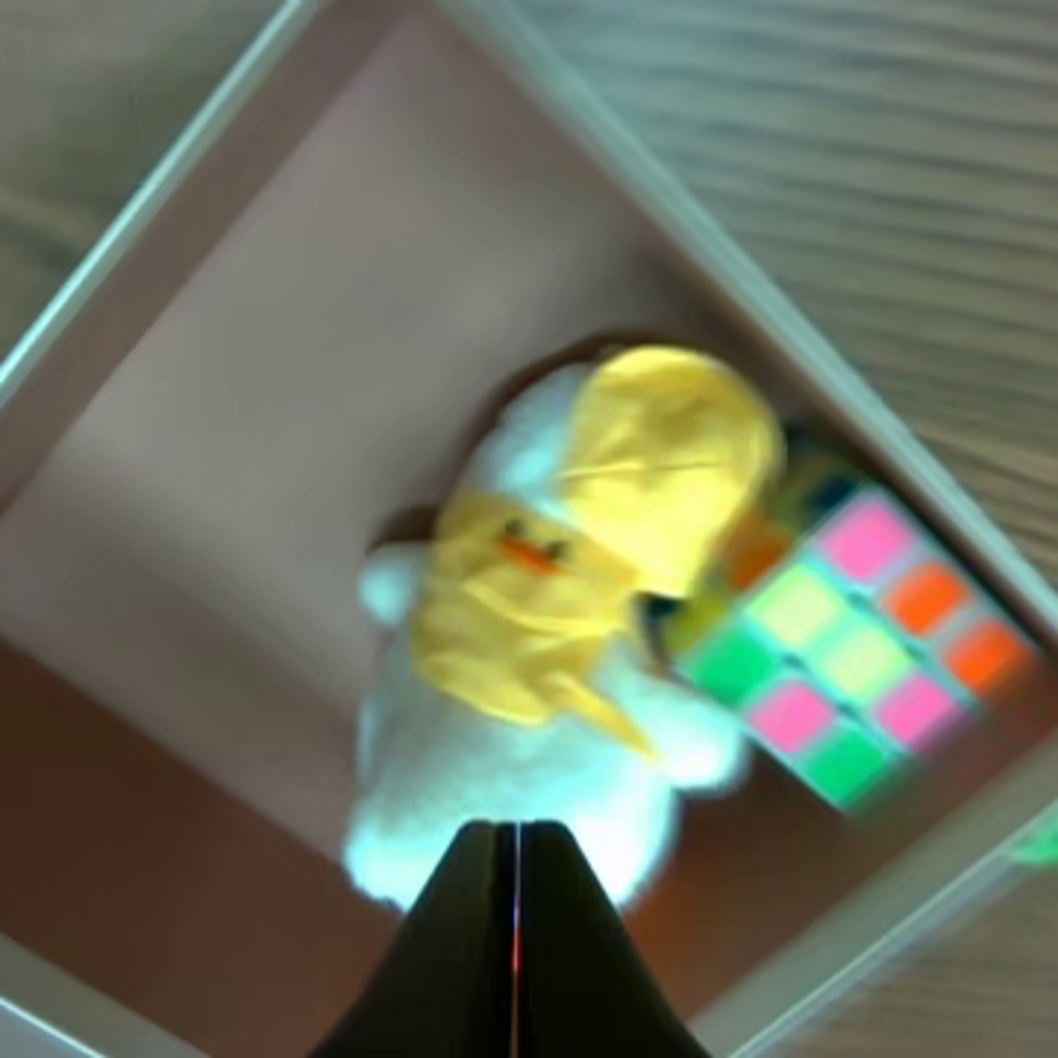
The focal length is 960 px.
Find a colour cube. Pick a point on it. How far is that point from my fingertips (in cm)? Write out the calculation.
Where the fingertips would meet: at (494, 875), depth ≈ 9.5 cm
Colour cube: at (841, 633), depth ≈ 19.8 cm
Forward = object depth - fingertip depth = 19.8 - 9.5 = 10.3 cm
Right of the fingertips ≈ 7.2 cm
Down from the fingertips ≈ -1.2 cm
Straight-line distance = sqrt(forward^2 + right^2 + down^2) = sqrt(10.3^2 + 7.2^2 + (-1.2)^2) = 12.6 cm
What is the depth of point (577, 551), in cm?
19.7
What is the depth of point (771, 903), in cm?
21.4
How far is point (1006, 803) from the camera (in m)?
0.190
